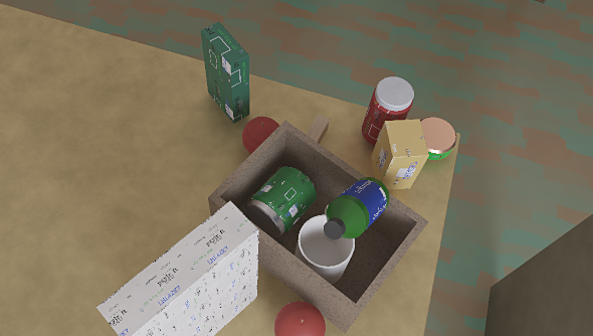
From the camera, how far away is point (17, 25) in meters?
1.155

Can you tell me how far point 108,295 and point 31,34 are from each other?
0.620m

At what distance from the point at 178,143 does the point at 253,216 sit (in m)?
0.242

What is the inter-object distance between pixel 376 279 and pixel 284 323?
15.7cm

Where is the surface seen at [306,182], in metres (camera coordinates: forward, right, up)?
(0.914, 0.016, -0.025)

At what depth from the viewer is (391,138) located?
0.931m

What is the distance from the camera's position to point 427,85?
2.119 m

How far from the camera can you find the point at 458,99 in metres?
2.096

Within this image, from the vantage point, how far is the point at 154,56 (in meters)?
1.141

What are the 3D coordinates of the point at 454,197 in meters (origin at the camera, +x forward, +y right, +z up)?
(1.883, 0.556, -0.105)

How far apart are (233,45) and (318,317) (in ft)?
1.583

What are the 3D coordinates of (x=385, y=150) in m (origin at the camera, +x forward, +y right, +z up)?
(0.955, 0.158, 0.031)

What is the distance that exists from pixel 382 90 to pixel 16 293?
723 millimetres

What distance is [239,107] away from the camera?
1038mm

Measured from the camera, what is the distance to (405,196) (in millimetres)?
1021

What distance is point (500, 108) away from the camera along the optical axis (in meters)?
2.089

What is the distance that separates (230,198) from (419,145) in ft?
1.112

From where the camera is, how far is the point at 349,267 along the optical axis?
0.941 meters
